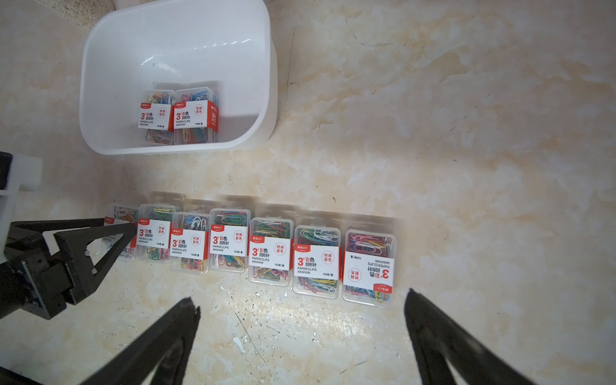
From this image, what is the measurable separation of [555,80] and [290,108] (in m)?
0.28

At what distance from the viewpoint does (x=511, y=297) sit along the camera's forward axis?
217 millimetres

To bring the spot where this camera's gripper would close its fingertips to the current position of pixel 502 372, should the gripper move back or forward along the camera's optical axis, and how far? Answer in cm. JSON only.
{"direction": "back", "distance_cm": 3.9}

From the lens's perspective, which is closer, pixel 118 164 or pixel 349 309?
pixel 349 309

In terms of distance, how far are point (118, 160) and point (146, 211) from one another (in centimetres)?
10.9

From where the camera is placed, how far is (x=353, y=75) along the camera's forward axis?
10.40 inches

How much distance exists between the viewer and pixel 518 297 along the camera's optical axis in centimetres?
21.6

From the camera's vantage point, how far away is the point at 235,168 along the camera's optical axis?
291mm

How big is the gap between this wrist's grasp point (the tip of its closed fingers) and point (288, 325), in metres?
0.20

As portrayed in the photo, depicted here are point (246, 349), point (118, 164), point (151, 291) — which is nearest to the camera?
point (246, 349)

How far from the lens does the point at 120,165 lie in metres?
0.33

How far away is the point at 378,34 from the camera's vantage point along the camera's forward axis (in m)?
0.26

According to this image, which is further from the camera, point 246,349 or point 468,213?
point 246,349

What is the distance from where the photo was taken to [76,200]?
0.34m

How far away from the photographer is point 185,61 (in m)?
0.32

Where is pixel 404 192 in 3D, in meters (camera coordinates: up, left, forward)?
(-0.005, -0.116, 0.244)

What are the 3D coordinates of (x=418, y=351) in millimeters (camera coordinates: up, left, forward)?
(-62, -47, 87)

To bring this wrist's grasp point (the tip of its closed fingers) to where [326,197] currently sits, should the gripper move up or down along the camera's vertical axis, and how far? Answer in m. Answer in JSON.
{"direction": "up", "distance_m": 0.039}

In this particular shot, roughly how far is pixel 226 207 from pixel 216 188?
0.097ft

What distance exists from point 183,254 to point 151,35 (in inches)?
10.81

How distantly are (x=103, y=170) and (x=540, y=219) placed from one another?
1.860ft

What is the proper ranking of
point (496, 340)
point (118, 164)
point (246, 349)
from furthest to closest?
point (118, 164), point (246, 349), point (496, 340)

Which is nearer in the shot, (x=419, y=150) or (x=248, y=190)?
(x=419, y=150)

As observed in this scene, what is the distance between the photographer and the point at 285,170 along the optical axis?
27.6cm

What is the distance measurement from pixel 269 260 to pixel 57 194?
38.6 centimetres

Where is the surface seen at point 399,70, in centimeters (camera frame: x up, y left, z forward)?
(12.8, -11.5, 25.3)

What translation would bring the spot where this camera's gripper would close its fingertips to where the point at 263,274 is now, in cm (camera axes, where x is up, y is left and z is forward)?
(-4.3, 4.5, 15.5)
